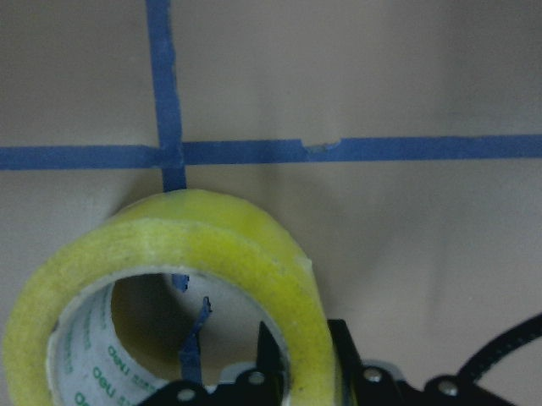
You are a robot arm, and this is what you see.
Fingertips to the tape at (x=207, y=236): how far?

0.072 m.

